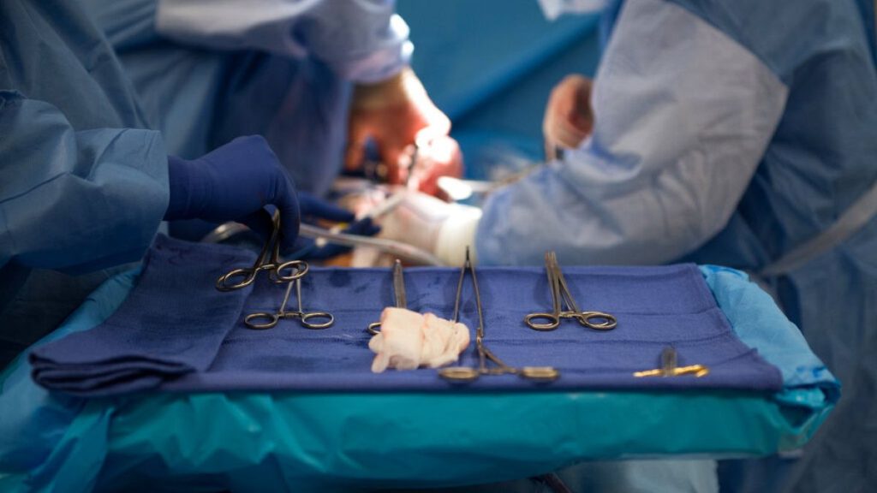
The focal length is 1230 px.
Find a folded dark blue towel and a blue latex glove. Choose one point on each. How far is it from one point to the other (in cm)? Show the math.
Folded dark blue towel: at (341, 359), depth ≈ 98.8 cm
Blue latex glove: at (234, 187), depth ≈ 108.3 cm
Offset in the image plane ≈ 17.4 cm
Depth offset = 108.3 − 98.8 = 9.5 cm
Total distance = √(offset in the image plane² + depth offset²) = √(17.4² + 9.5²) = 19.8 cm
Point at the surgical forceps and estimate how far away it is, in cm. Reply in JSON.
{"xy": [482, 348], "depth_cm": 99.1}
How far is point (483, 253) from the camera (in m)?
1.470
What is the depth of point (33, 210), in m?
0.966
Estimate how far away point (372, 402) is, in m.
0.934
